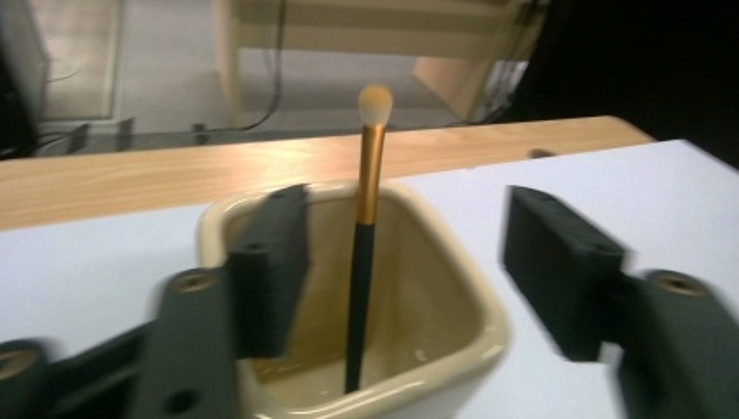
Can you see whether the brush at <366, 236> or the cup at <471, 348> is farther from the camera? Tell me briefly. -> The brush is further away.
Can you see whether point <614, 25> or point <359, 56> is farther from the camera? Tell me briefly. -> Point <359, 56> is further away.
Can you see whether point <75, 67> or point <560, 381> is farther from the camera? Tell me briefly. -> Point <75, 67> is further away.
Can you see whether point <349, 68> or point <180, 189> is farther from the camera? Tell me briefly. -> Point <349, 68> is further away.
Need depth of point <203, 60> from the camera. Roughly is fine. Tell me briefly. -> Around 2.03m.
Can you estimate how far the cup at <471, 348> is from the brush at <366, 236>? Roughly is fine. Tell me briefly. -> approx 0.05m
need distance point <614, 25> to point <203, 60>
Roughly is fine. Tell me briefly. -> It comes to 1.89m.
